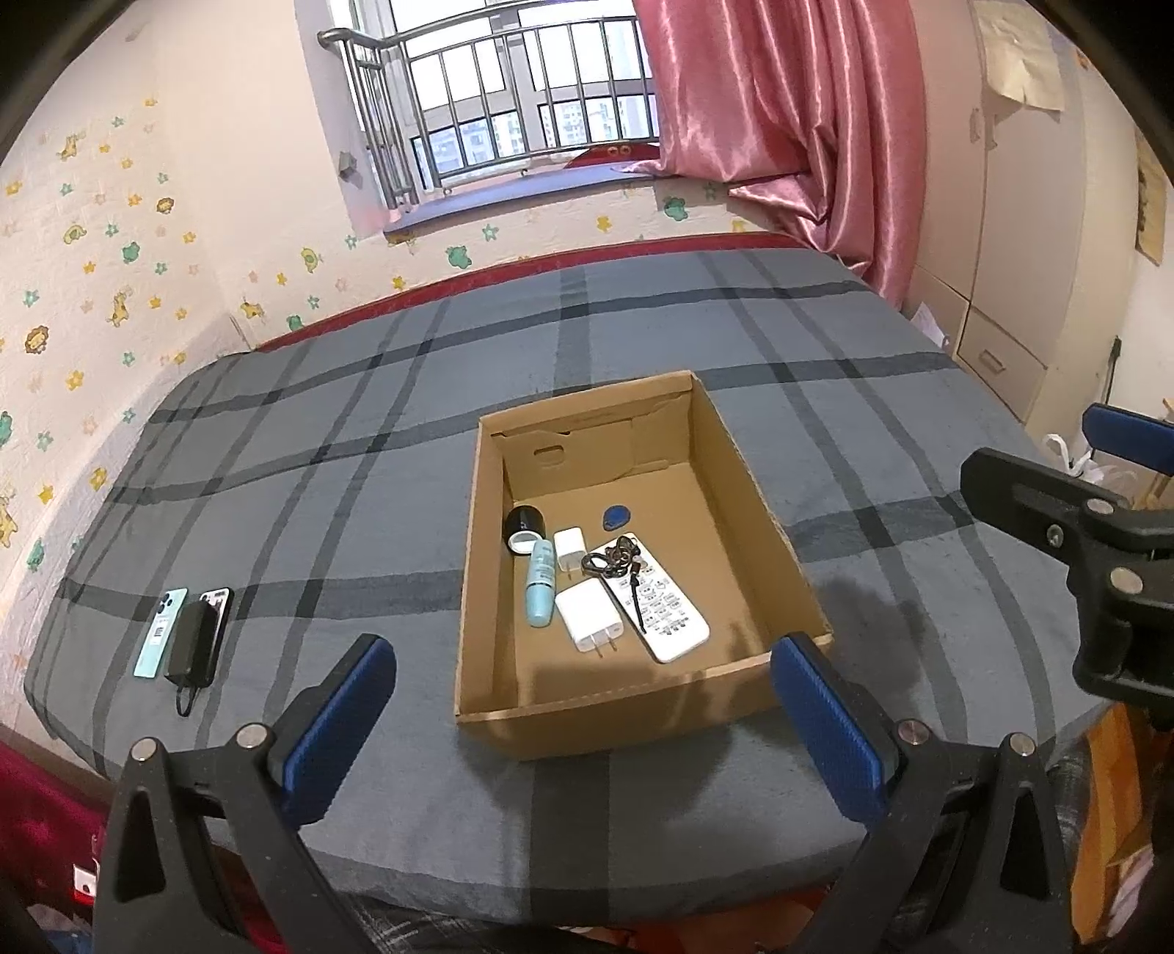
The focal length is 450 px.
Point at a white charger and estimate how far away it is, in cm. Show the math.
Pixel: (593, 621)
Edge pixels: (565, 626), (613, 602)
Span in pixels = √((613 − 565)² + (626 − 602)²) = 54 px
Real span ≈ 4.3 cm
Depth = focal length × real span / span in pixels = 450 × 4.3 / 54 = 35.8 cm
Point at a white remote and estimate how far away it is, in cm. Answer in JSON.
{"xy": [674, 627], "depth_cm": 33.6}
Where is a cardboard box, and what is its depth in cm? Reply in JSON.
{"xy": [650, 445], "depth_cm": 47.3}
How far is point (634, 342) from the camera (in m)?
0.707
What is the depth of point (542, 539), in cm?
43.2
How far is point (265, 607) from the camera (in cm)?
44.7
